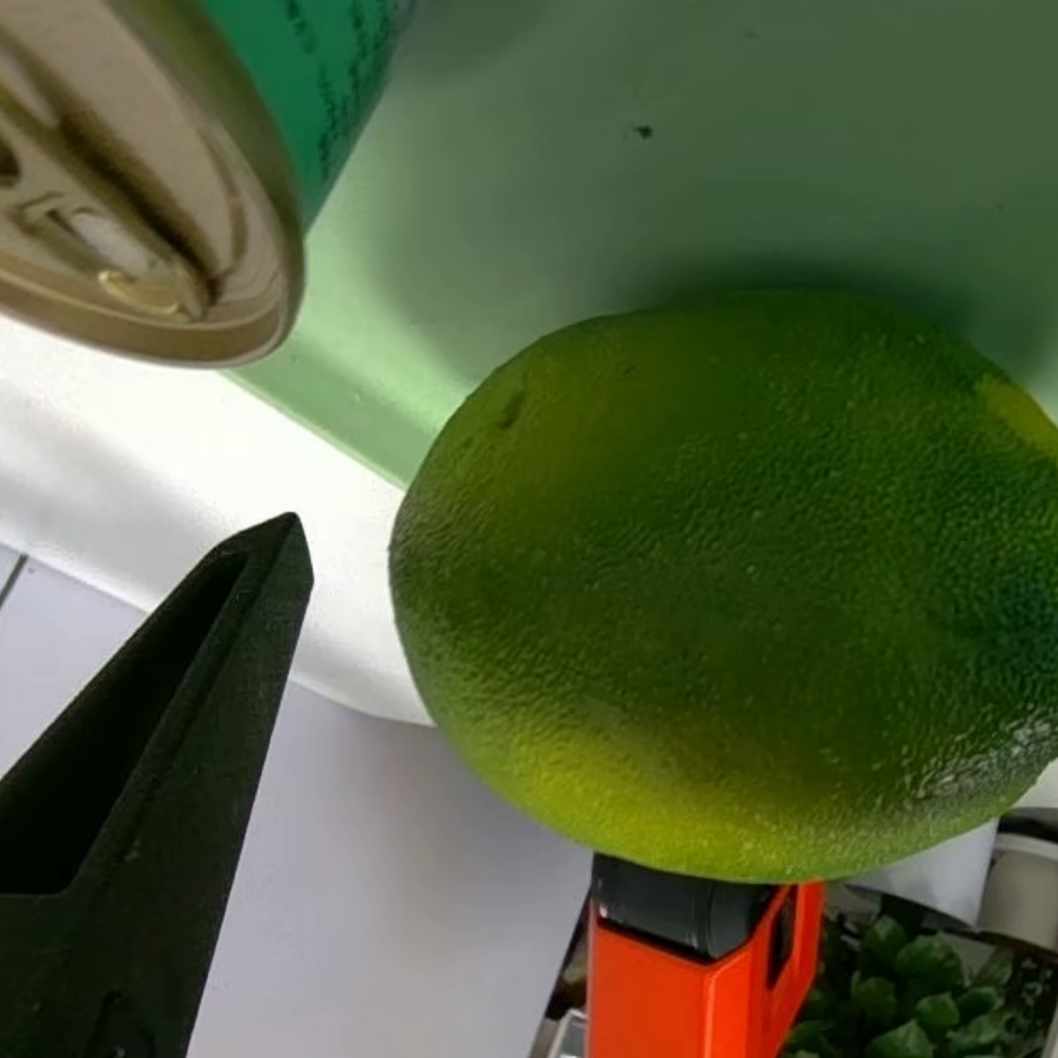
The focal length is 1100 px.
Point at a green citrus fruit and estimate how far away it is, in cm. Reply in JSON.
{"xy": [763, 577], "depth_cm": 9.3}
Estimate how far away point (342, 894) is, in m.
0.638
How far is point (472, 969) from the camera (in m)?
0.698
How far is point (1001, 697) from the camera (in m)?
0.092
